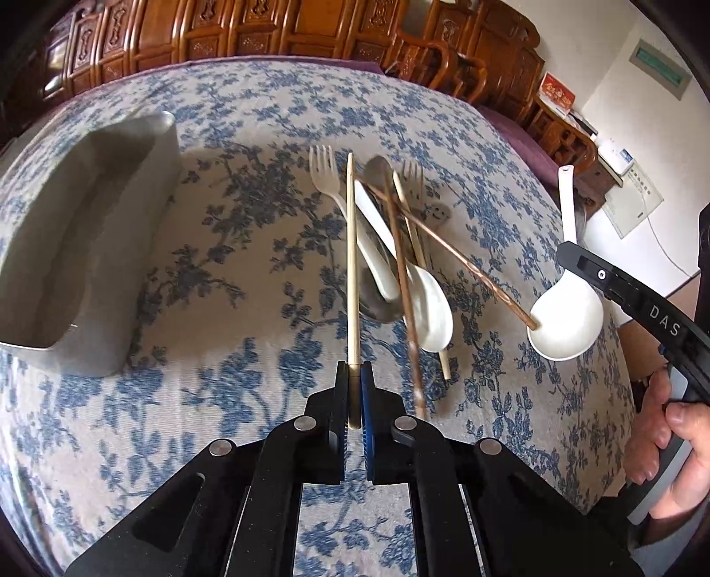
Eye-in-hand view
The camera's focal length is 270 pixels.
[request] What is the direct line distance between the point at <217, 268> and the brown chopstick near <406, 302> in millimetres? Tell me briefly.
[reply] Approximately 122 millimeters.
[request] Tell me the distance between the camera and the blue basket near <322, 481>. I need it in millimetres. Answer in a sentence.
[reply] I can't find the blue basket in this picture.
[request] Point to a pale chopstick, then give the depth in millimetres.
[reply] <352, 266>, 145 millimeters
